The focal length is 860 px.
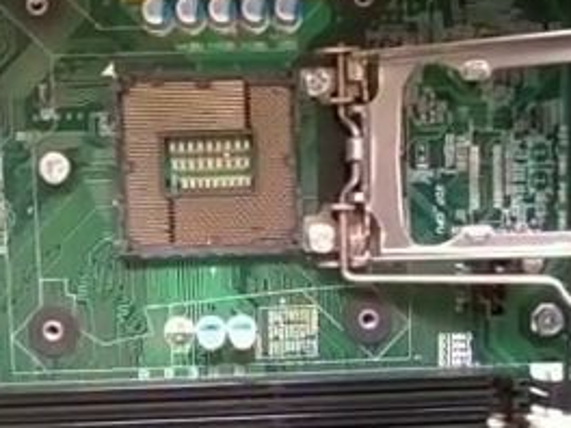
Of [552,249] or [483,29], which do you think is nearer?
[552,249]

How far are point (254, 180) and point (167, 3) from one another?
43mm

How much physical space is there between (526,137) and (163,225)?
3.45 inches

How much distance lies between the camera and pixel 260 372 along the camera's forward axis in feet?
0.658

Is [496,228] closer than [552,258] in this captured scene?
No

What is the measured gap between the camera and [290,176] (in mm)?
202

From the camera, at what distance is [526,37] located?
0.631 feet

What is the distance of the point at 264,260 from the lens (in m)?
0.202

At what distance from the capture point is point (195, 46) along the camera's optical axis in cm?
20.2

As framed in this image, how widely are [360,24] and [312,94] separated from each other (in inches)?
0.77

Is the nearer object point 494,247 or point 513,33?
point 494,247

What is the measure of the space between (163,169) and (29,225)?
0.111 feet

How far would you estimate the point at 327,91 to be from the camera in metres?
0.203

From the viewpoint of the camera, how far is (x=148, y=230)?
19.8cm

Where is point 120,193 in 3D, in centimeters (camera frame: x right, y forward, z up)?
(-3.8, 19.8, 0.5)

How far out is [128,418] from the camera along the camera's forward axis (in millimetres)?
193

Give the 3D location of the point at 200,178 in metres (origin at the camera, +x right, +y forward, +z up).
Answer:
(-0.020, 0.201, 0.008)

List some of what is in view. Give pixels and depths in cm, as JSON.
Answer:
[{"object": "processor socket", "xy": [206, 163], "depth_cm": 20.1}, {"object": "green motherboard", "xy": [65, 245], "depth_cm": 19.8}]
